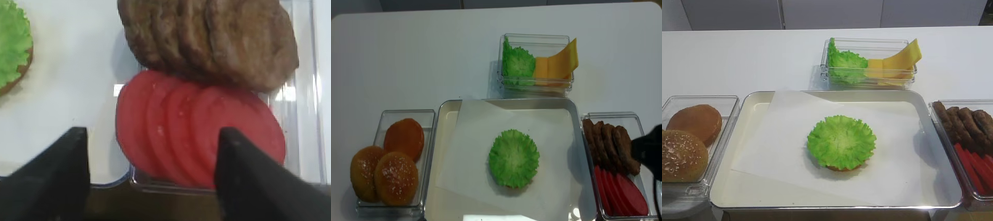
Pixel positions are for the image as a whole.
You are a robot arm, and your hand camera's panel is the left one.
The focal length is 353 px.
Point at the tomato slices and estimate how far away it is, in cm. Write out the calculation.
Location: (199, 136)
Endpoints: (188, 187), (210, 86)
Size in the image = √((210 − 188)² + (187 − 86)²) = 103 px
True size ≈ 7.8 cm
Depth = focal length × true size / size in the image = 353 × 7.8 / 103 = 26.7 cm
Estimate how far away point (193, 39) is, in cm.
25.9
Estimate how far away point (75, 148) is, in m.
0.10
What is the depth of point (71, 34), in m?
0.35
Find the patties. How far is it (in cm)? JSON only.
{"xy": [212, 28], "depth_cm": 25.8}
